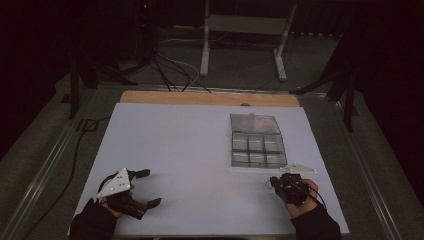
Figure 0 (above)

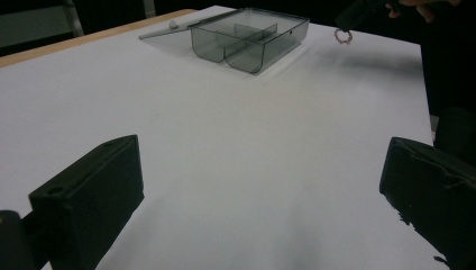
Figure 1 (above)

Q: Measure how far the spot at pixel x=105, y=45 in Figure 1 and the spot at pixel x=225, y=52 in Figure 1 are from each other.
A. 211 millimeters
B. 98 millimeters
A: A
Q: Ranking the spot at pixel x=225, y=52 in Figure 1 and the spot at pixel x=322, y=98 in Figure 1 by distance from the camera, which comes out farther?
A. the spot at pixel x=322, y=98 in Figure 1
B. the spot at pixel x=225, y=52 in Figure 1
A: B
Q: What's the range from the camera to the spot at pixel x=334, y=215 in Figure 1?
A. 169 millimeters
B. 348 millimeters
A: A
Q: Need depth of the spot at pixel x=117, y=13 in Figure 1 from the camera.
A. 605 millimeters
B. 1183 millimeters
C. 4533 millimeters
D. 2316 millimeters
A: B
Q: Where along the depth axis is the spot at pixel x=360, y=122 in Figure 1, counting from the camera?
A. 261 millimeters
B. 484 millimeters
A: A
